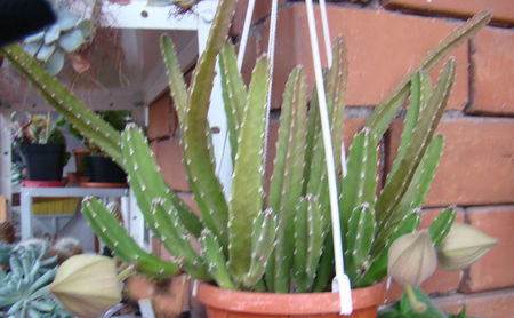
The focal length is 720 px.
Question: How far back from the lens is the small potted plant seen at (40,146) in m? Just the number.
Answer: 1.317

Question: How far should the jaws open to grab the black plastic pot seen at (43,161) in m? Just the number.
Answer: 0.076

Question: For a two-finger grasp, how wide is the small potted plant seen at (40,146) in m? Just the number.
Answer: 0.088

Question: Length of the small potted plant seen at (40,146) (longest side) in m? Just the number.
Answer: 0.143

